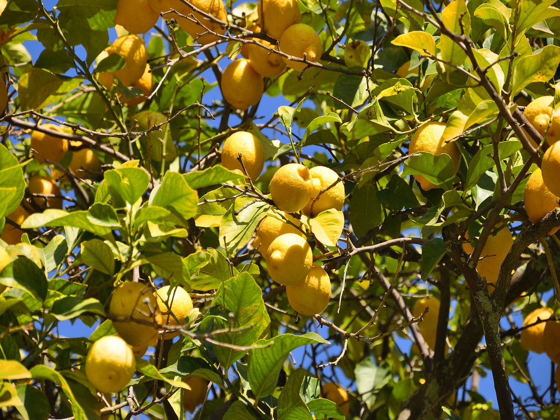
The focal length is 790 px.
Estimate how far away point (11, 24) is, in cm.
120.2
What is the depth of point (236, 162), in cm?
111.2
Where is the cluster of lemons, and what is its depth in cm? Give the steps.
Position in the image: (287, 220)
Edges: (250, 133), (317, 313)
Span in the image = √((317 - 250)² + (313 - 133)²) = 192 px
Physical span ≈ 24.0 cm
Distance = focal length × physical span / span in the image = 790 × 24.0 / 192 = 98.8 cm
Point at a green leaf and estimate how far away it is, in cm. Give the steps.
Position in the image: (243, 316)
Edges: (228, 368), (247, 273)
Span in the image = √((247 - 228)² + (368 - 273)²) = 97 px
Physical span ≈ 11.4 cm
Distance = focal length × physical span / span in the image = 790 × 11.4 / 97 = 92.8 cm
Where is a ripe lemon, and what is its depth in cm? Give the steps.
Position in the image: (433, 147)
Edges: (432, 121), (434, 187)
Span in the image = √((434 - 432)² + (187 - 121)²) = 66 px
Physical span ≈ 8.7 cm
Distance = focal length × physical span / span in the image = 790 × 8.7 / 66 = 104.1 cm
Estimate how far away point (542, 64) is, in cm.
91.2
